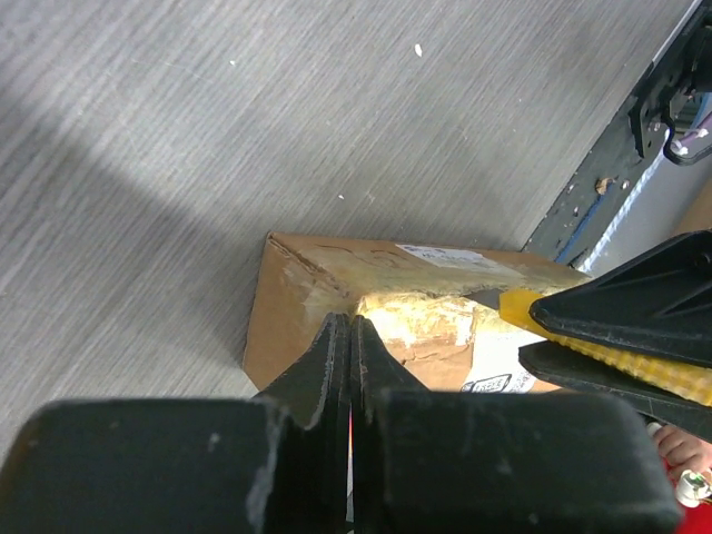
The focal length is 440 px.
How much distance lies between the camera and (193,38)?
5.91 inches

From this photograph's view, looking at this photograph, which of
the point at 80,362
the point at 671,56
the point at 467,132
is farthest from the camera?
the point at 671,56

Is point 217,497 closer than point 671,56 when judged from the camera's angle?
Yes

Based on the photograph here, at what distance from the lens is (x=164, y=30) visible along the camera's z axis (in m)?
0.14

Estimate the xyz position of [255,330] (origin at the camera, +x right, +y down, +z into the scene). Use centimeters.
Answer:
(-4.7, 2.8, 20.1)

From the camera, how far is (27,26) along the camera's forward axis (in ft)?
0.41

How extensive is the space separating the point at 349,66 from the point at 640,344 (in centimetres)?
15.7

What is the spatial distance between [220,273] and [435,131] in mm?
137

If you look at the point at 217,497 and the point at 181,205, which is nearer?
the point at 217,497

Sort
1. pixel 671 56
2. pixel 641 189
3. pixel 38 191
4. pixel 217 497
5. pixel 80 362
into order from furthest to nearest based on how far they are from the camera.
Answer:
pixel 641 189
pixel 671 56
pixel 80 362
pixel 38 191
pixel 217 497

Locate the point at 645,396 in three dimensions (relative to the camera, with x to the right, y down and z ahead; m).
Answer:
(0.095, 0.042, 0.143)

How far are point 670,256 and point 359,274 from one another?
0.392 feet

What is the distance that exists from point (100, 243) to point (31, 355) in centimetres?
4.7

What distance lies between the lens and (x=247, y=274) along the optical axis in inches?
7.80

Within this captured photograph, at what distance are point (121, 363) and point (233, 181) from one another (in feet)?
0.28

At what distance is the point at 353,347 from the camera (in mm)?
110

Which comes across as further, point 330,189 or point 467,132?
point 467,132

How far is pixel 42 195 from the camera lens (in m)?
0.14

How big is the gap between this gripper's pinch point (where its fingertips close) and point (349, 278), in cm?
1.6

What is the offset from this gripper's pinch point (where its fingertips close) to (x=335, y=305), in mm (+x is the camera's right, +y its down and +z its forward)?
(-4, -6, 1)

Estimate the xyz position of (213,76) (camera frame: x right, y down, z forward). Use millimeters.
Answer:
(-53, -71, 159)

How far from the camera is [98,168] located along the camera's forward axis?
0.481 feet

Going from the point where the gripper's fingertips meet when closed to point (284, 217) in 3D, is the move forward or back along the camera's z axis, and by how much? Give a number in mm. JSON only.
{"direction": "forward", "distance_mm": 50}

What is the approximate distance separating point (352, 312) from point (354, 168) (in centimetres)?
9.5

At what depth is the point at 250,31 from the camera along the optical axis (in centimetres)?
16.1

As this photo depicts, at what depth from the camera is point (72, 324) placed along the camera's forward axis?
0.16 metres

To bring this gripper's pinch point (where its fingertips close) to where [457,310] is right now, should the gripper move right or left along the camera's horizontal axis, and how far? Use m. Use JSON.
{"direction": "right", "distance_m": 0.043}
